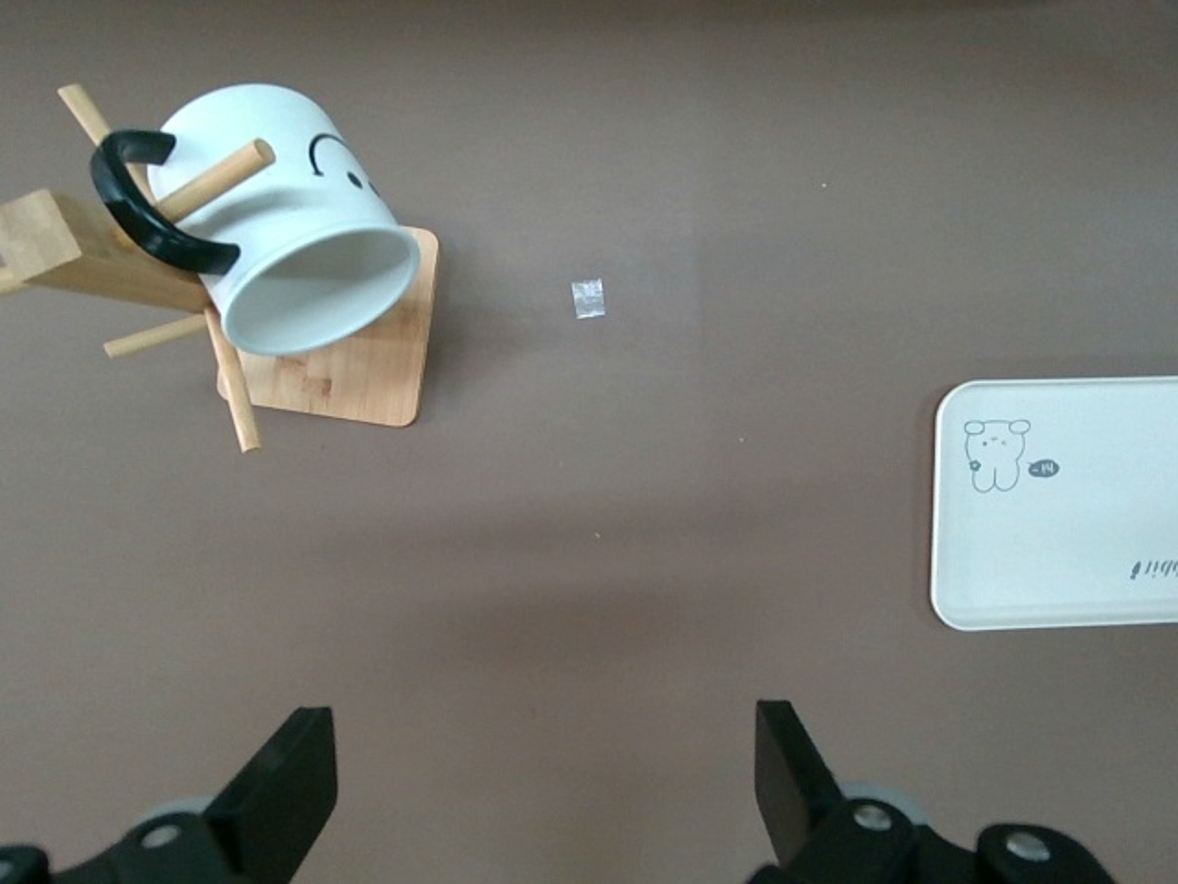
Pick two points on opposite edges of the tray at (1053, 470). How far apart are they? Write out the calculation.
True size ≈ 22.0 cm
Edges: (1054, 380), (1054, 627)
Apparent size = 627 - 380 = 247 px
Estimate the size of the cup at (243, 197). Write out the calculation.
True size ≈ 13.0 cm
Edges: (181, 109), (341, 337)
Apparent size = √((341 - 181)² + (337 - 109)²) = 279 px
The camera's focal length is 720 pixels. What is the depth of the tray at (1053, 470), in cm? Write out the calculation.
Depth = focal length · true size / apparent size = 720 · 22.0 / 247 = 64.1 cm
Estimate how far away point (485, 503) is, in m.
0.60
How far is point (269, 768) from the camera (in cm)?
12.3
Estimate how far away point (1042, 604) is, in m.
0.63
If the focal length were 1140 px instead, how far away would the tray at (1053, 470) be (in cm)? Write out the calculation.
Depth = focal length · true size / apparent size = 1140 · 22.0 / 247 = 101.5 cm
